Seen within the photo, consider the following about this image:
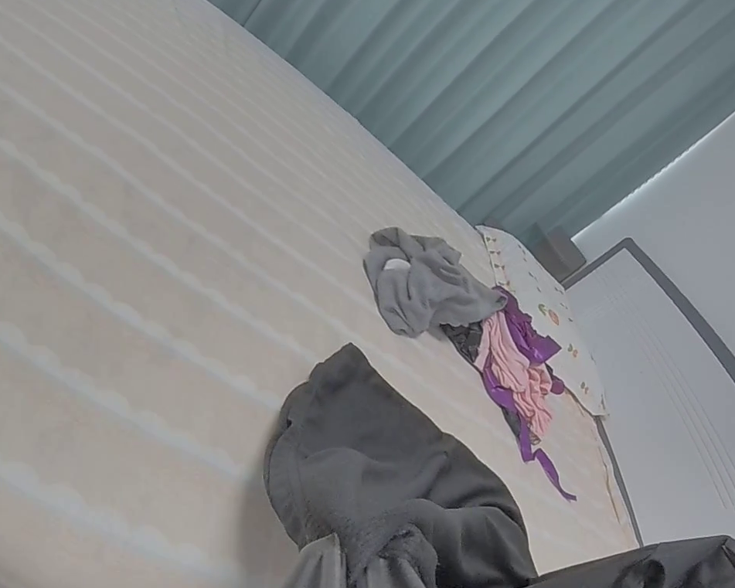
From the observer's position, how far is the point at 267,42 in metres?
1.489

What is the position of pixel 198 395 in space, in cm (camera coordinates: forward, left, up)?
(29.4, 13.4, -7.8)

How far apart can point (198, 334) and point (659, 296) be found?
56.24 inches

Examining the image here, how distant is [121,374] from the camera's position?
0.849 ft

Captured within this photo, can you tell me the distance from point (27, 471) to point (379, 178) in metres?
0.997

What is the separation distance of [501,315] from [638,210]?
4.378 feet

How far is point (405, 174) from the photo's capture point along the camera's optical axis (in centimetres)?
132.5

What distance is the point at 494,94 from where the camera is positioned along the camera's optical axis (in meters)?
1.546

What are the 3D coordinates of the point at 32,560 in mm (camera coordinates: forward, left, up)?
(149, 188, -143)

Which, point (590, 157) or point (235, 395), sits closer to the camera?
point (235, 395)

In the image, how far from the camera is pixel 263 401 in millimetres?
336

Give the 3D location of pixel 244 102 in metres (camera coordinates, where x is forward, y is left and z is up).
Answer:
(0.755, 0.242, 0.390)

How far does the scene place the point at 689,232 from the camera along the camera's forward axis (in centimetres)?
126.7

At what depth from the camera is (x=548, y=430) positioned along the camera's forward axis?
778 millimetres

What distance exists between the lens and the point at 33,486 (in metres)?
0.172

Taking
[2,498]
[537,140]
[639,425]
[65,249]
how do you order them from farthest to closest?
[537,140] → [639,425] → [65,249] → [2,498]

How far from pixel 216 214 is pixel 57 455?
32.6 cm

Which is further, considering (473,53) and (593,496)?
(473,53)

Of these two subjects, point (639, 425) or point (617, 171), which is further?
point (617, 171)

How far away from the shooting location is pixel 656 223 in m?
1.436

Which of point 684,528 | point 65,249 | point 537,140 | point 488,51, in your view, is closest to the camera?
point 65,249

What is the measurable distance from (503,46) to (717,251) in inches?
42.92

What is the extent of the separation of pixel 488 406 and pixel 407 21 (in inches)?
58.14
